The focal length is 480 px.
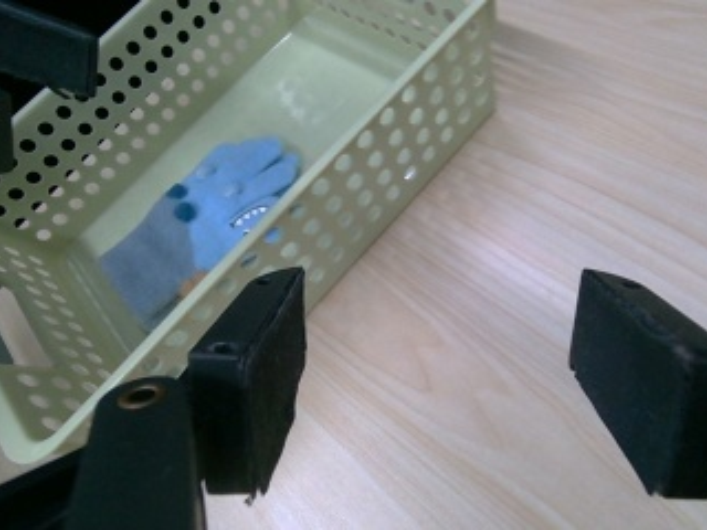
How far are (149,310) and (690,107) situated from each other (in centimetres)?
32.1

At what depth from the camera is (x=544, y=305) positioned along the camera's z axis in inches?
8.95

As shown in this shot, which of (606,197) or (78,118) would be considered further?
(78,118)

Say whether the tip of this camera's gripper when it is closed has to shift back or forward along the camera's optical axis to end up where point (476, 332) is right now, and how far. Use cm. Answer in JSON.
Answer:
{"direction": "forward", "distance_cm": 12.3}

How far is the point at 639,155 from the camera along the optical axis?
24.1 centimetres

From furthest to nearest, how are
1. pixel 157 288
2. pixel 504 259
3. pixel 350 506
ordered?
pixel 157 288 → pixel 504 259 → pixel 350 506

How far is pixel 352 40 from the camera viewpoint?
352mm

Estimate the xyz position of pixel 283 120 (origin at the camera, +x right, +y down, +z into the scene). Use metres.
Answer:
(-0.049, -0.103, 0.347)

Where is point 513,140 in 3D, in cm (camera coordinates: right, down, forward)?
(9.4, -7.3, 27.3)

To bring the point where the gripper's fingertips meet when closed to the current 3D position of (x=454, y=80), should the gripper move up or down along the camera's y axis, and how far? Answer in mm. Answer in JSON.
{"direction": "up", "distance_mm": 100}

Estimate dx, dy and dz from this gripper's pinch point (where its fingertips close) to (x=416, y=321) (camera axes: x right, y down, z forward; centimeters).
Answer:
(1.5, 2.3, 13.7)

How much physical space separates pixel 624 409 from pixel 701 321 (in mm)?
165

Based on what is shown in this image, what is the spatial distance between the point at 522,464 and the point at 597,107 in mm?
198

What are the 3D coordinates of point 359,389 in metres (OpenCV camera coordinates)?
(0.003, 0.063, 0.245)

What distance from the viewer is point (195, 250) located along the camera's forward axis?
0.29 metres

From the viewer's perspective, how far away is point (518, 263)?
24.1cm

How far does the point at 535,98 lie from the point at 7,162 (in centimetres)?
25.8

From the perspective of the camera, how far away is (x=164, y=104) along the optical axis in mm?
357

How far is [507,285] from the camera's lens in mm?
238

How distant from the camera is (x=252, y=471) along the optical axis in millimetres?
73

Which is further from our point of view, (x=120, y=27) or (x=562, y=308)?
(x=120, y=27)

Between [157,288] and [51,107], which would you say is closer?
[157,288]

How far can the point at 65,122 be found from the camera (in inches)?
12.73

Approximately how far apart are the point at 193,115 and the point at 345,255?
0.20m

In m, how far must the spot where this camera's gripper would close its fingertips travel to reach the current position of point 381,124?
0.13

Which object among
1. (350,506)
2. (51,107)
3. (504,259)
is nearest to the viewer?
(350,506)

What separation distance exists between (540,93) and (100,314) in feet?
1.02
